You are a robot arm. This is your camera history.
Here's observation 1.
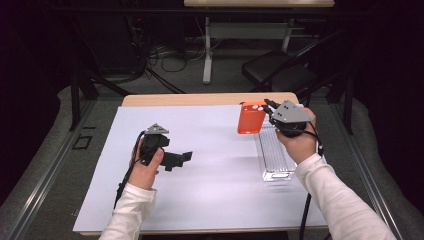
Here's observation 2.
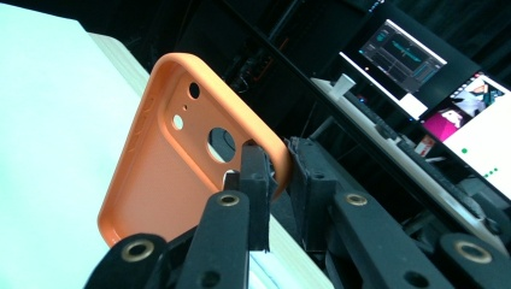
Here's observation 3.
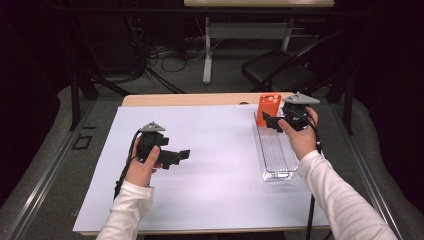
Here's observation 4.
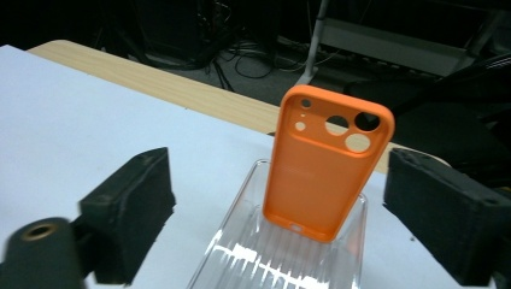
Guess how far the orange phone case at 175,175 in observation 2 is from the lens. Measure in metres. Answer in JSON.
{"value_m": 0.13}
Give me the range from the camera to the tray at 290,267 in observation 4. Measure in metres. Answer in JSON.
{"value_m": 0.24}
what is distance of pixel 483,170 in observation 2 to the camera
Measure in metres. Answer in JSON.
{"value_m": 1.19}
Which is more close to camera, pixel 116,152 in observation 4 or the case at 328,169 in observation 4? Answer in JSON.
{"value": "case at 328,169 in observation 4"}
